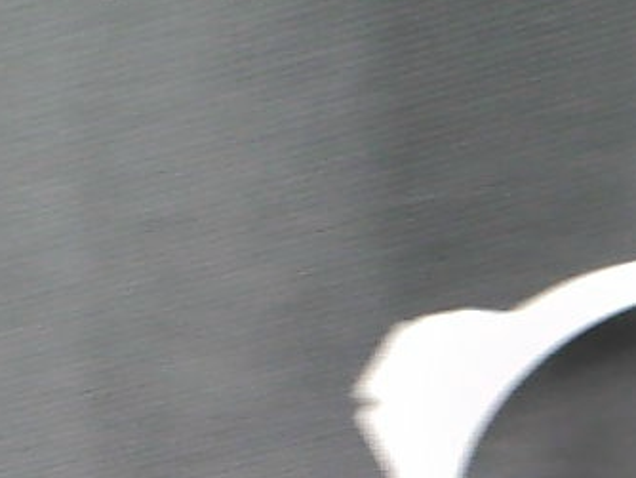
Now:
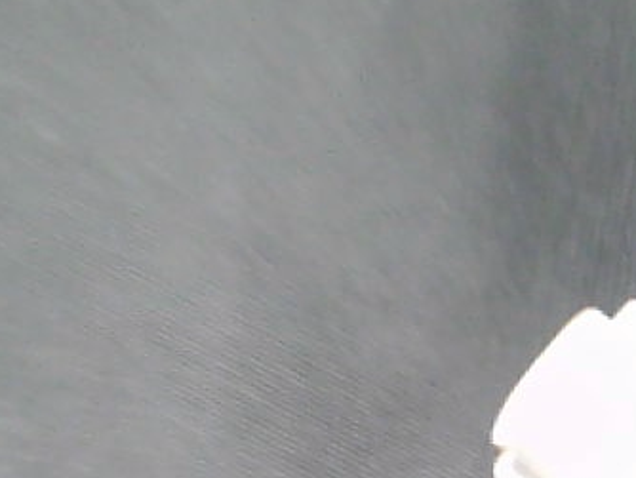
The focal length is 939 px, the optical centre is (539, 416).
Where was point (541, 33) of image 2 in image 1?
out of view
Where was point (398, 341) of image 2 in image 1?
[180, 376]
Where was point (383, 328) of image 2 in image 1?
[159, 362]
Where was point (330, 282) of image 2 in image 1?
[87, 312]
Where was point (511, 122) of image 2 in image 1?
[279, 102]
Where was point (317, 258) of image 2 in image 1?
[66, 284]
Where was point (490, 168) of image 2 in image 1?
[261, 160]
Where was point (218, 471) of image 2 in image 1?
out of view
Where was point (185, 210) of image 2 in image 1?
out of view
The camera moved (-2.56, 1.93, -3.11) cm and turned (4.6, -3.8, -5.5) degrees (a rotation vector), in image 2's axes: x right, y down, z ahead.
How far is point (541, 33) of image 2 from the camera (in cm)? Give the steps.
Match in image 1: out of view, so can't triangulate
Estimated depth ~ 21.6 cm
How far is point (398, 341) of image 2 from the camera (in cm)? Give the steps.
Match in image 1: (180, 376)
Lens distortion: small
Corrected for the turn = (180, 376) rotated by (-4.6, 3.8, 5.5) degrees = (252, 421)
Shift in x = 252 - 398 = -146 px
Pixels from centre = 252 - 539 = -287 px
Depth = (focal length * move right - pixels from centre * move ahead) / shift = (939 * (-2.56) - (-287) * (-3.11)) / (-146) = (-2403.84 - 892.57) / (-146) = -3296.41 / (-146) = 22.6 cm
